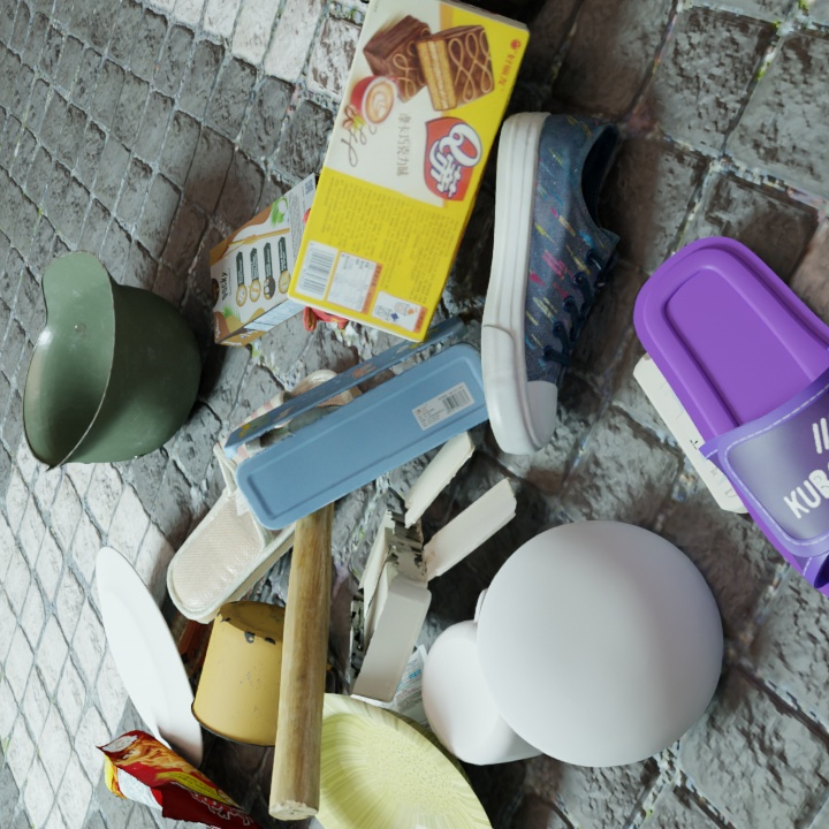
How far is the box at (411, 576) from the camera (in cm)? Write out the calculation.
Edge pixels: (503, 479), (359, 698)
Physical size ≈ 19.2 cm
Apparent size = √((503 − 359)² + (698 − 479)²) = 262 px
Focal length ≈ 1060 px
Distance = focal length × physical size ÷ apparent size = 1060 × 19.2 ÷ 262 = 77.7 cm
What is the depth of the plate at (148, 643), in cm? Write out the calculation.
Edge pixels: (106, 546), (193, 764)
Physical size ≈ 23.8 cm
Apparent size = √((193 − 106)² + (764 − 546)²) = 235 px
Distance = focal length × physical size ÷ apparent size = 1060 × 23.8 ÷ 235 = 107.4 cm
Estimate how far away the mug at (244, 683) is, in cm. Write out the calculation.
Edge pixels: (245, 600), (232, 741)
Physical size ≈ 12.2 cm
Apparent size = √((245 − 232)² + (741 − 600)²) = 142 px
Distance = focal length × physical size ÷ apparent size = 1060 × 12.2 ÷ 142 = 91.1 cm
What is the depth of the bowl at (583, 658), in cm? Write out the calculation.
Edge pixels: (476, 643), (723, 643)
Physical size ≈ 14.8 cm
Apparent size = 723 − 476 = 247 px
Distance = focal length × physical size ÷ apparent size = 1060 × 14.8 ÷ 247 = 63.5 cm
